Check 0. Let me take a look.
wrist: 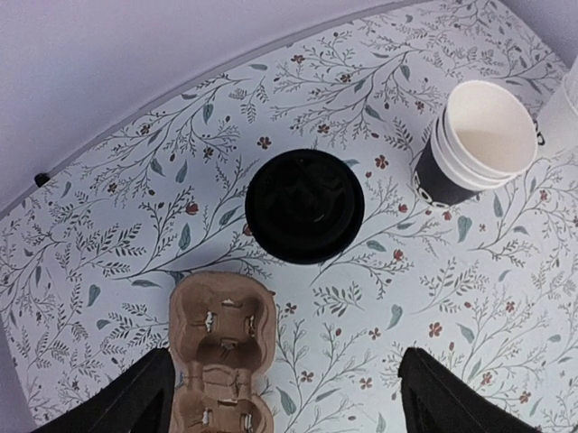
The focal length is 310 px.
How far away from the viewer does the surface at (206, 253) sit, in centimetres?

33.3 cm, roughly.

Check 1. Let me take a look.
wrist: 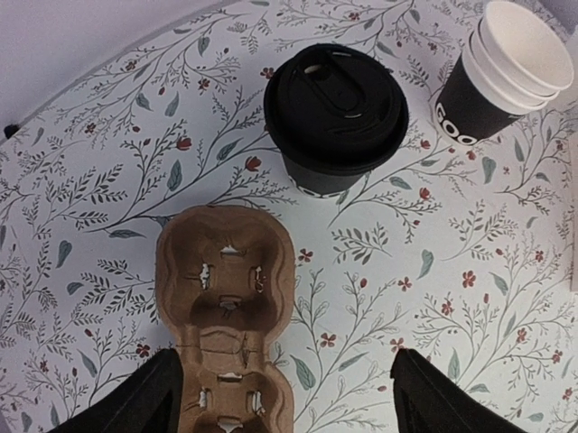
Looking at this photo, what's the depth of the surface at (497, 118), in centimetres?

Its depth is about 20.8 cm.

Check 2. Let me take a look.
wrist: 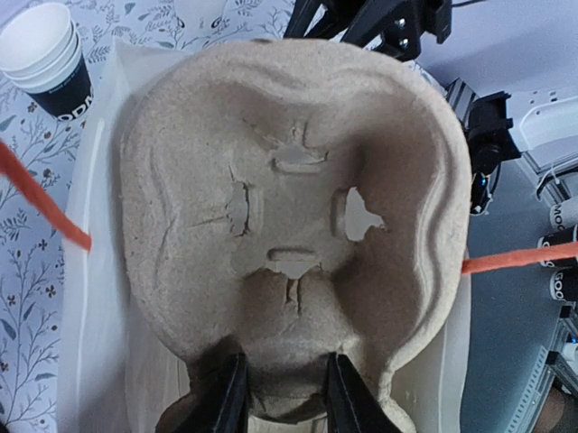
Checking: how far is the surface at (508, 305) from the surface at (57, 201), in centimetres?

Just about 69.2 cm.

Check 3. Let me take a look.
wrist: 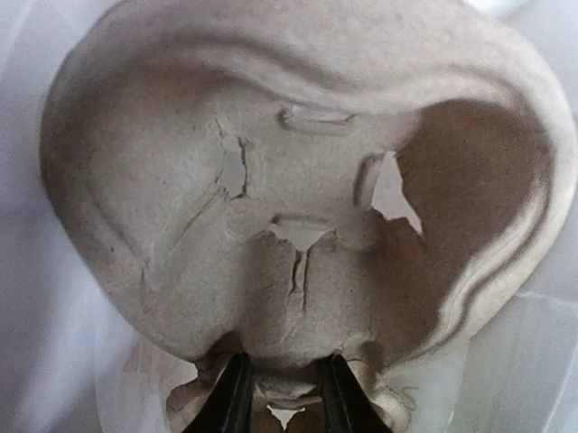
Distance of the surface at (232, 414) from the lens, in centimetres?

Around 6.2 cm.

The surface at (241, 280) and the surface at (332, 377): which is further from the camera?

The more distant is the surface at (241, 280).

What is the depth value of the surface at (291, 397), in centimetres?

Depth: 8.7 cm.

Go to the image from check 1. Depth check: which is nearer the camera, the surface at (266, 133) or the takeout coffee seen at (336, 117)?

It's the takeout coffee seen at (336, 117).

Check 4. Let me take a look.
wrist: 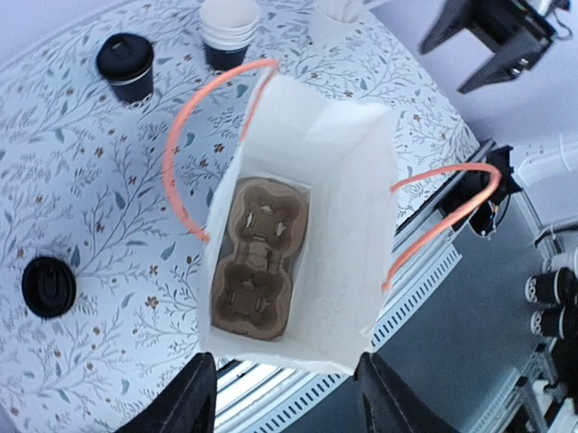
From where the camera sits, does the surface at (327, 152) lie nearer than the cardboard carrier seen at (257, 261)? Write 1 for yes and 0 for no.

1

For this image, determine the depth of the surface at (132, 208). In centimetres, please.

About 41.8 cm from the camera.

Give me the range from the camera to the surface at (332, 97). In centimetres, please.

Roughly 55.3 cm from the viewpoint.

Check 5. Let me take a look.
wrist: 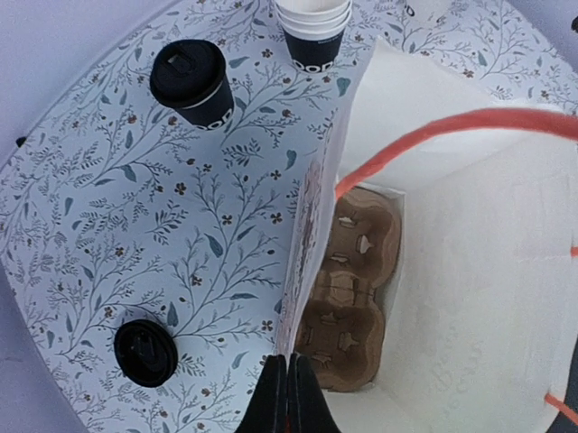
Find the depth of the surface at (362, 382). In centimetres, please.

About 26.6 cm.

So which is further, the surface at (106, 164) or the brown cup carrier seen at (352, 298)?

The surface at (106, 164) is further away.

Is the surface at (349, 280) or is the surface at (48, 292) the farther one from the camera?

The surface at (48, 292), I'd say.

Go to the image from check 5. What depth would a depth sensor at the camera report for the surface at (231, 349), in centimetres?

35.5 cm.

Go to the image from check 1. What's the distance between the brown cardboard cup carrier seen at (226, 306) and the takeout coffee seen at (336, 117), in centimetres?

Roughly 17.8 cm.

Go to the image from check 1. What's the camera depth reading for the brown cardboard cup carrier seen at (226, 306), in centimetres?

25.1 cm, roughly.

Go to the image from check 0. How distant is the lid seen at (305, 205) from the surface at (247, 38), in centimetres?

That's roughly 32.1 cm.

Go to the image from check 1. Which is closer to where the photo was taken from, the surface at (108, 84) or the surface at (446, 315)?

That's the surface at (446, 315).

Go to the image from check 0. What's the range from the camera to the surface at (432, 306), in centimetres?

Estimated at 29.6 cm.

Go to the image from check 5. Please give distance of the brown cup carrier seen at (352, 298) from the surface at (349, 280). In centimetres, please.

Approximately 1.8 cm.

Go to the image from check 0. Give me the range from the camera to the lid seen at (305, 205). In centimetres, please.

Looks like 21.6 cm.

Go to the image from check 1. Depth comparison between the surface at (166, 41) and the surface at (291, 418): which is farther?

Looks like the surface at (166, 41).

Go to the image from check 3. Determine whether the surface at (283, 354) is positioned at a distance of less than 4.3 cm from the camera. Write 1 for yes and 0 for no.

0

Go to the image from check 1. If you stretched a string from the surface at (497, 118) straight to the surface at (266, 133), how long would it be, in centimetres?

Somewhere around 21.2 cm.

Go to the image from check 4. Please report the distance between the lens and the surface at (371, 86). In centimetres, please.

It's 58.5 cm away.

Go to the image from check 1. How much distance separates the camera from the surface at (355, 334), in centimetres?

I'd say 24.5 cm.

